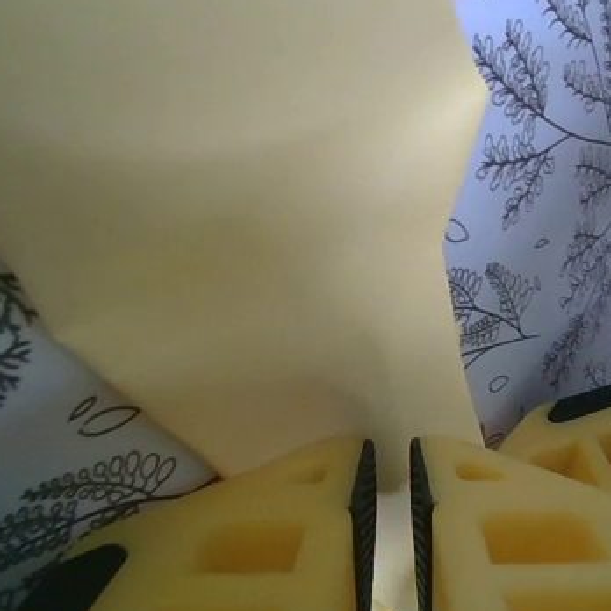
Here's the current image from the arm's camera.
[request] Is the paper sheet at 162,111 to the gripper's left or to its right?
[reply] left
